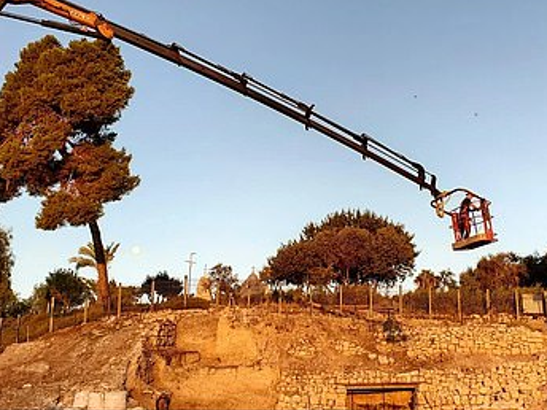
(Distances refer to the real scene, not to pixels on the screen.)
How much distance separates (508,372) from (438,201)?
684cm

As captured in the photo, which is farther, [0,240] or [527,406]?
[0,240]

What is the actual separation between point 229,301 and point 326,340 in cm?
428

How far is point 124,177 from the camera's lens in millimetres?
27753

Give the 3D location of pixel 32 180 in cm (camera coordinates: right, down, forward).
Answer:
(-848, -88, 2733)

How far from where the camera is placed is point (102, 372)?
2039 centimetres

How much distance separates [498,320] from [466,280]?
1057 cm

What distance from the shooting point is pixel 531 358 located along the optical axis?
2119 centimetres

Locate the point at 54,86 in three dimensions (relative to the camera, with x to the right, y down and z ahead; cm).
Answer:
(-771, -421, 2725)

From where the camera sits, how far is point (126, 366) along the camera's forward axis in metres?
20.5

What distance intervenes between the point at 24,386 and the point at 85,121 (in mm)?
11231

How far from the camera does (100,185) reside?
89.2 feet

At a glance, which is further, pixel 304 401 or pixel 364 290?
pixel 364 290

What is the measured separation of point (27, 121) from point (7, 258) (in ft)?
32.5

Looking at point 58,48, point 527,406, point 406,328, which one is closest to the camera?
point 527,406

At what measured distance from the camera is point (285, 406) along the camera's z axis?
20379 millimetres

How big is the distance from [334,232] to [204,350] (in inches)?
981

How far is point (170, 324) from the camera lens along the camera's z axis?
2271 cm

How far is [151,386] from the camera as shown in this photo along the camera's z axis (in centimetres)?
2058

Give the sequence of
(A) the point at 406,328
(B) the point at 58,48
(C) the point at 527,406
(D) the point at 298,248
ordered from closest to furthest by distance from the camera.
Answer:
(C) the point at 527,406
(A) the point at 406,328
(B) the point at 58,48
(D) the point at 298,248

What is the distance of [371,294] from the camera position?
24.5 m

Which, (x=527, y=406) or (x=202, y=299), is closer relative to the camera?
(x=527, y=406)

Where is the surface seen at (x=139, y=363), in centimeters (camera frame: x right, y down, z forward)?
(-363, 432, 2080)
